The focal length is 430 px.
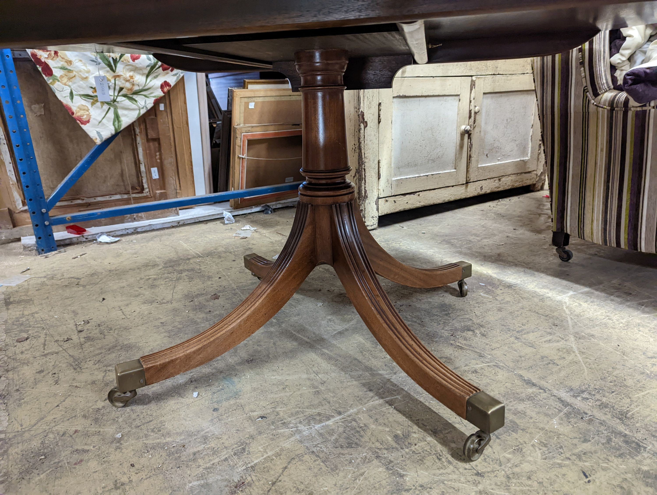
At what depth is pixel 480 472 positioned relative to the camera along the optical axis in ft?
2.27

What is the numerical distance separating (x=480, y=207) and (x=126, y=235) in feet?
6.30

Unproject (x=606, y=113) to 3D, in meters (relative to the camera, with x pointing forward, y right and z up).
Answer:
(1.30, 0.84, 0.40)

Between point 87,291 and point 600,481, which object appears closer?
point 600,481

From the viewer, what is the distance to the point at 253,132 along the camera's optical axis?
2.51 metres

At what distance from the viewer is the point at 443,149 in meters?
2.20

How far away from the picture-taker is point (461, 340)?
1.08 m

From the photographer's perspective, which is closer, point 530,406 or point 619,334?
point 530,406

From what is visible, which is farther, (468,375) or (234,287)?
(234,287)

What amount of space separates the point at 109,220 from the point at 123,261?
724mm

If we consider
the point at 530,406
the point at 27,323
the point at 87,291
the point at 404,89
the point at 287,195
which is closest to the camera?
the point at 530,406

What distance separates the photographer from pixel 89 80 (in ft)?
6.46

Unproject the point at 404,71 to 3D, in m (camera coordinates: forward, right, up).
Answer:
(1.92, 0.34, 0.78)

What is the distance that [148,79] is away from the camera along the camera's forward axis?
7.00ft

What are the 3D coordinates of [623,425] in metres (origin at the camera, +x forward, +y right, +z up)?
(0.78, 0.53, -0.32)

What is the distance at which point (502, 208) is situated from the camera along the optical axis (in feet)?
8.05

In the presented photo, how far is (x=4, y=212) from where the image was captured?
206 cm

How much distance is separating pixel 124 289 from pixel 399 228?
1.24 metres

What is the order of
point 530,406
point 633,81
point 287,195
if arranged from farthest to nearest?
point 287,195, point 633,81, point 530,406

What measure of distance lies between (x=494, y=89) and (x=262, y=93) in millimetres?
1288

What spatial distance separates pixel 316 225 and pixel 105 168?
180cm

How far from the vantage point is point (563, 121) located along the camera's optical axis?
1.43 metres

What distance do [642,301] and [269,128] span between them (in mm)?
2024
